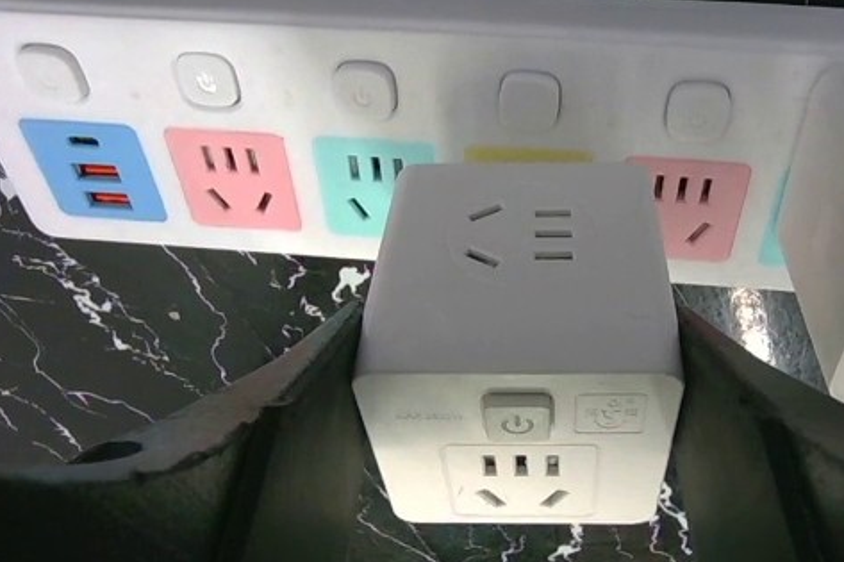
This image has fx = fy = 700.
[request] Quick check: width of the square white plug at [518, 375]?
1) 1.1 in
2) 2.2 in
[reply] 2)
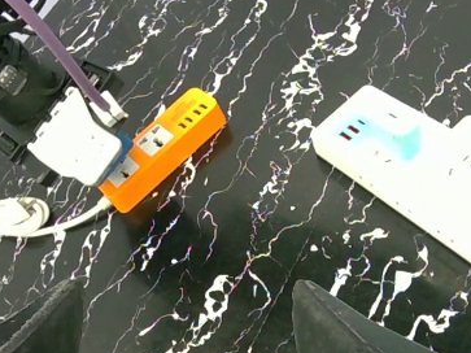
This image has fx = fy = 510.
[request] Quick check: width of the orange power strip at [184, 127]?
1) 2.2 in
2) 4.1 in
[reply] 1)
